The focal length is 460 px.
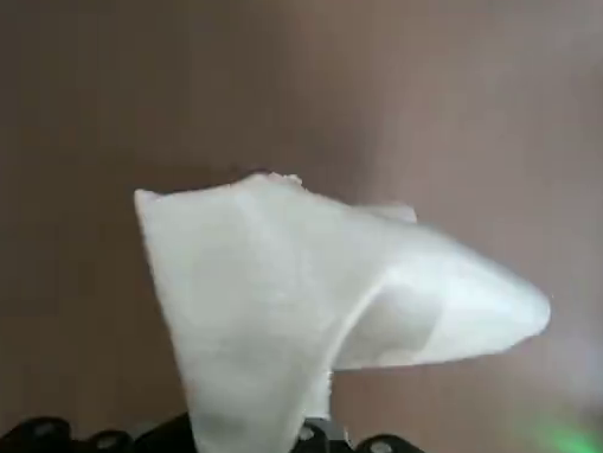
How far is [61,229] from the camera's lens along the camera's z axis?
0.730ft

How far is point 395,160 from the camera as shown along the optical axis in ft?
1.10

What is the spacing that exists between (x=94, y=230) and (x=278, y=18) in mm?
160

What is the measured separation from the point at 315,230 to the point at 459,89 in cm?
26.0

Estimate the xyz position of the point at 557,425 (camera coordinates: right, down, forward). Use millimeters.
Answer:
(309, 240, 548)

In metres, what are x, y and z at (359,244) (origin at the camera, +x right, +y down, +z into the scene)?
(0.020, 0.006, 0.158)

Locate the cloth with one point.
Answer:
[287, 311]

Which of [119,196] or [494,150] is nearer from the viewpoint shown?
[119,196]

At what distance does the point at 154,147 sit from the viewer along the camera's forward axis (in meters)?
0.24

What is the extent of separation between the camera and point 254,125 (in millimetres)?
273

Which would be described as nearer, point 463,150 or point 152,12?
point 152,12

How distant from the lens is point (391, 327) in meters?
0.17

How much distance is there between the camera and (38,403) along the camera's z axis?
228 millimetres

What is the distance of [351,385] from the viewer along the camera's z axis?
338mm

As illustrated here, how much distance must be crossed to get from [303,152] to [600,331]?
495 millimetres

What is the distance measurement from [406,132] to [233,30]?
145 mm

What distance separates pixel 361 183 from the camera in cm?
32.2

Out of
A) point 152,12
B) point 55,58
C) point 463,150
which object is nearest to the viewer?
point 55,58
